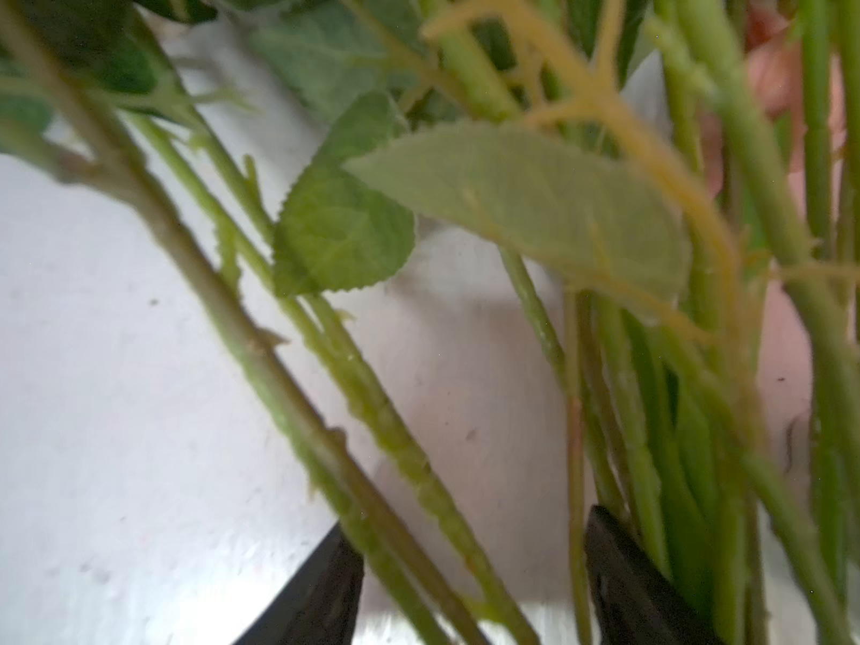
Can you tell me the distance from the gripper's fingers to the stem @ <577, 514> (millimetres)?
about 32 mm

